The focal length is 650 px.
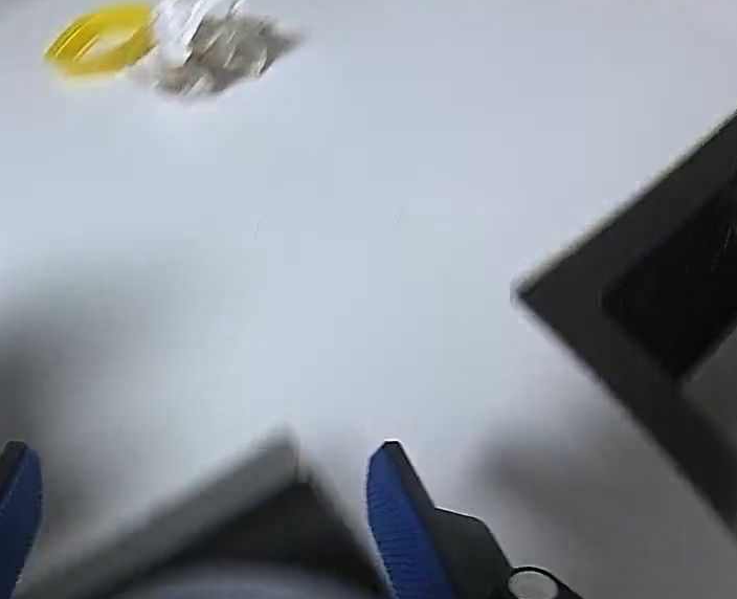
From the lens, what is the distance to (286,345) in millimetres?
237

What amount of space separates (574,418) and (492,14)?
26.1cm

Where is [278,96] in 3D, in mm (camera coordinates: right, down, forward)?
(-45, -109, 333)

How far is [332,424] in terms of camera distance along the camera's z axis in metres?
0.215

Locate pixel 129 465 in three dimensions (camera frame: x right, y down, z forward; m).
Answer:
(-0.083, 0.059, 0.211)

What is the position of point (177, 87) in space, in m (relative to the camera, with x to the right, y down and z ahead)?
(-0.106, -0.124, 0.347)

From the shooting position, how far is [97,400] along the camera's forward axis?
0.228 meters

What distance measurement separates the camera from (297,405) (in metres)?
0.222

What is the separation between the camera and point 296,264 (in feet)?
0.853

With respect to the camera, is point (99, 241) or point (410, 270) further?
point (99, 241)

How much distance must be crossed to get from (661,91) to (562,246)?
0.130 metres

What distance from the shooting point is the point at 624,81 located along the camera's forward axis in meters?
0.313

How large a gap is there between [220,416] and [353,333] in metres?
0.057

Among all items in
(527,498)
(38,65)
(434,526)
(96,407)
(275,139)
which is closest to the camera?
(434,526)

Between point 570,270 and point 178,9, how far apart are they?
9.20 inches

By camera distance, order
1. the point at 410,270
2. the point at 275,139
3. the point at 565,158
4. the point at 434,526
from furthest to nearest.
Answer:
1. the point at 275,139
2. the point at 565,158
3. the point at 410,270
4. the point at 434,526

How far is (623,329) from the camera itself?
22.7 centimetres

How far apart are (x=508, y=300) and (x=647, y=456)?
78 millimetres

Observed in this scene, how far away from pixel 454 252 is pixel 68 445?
0.548ft

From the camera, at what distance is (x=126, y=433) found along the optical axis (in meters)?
0.219

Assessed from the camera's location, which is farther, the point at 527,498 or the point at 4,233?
the point at 4,233

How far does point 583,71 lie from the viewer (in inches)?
12.60

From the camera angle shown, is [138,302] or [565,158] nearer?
[138,302]
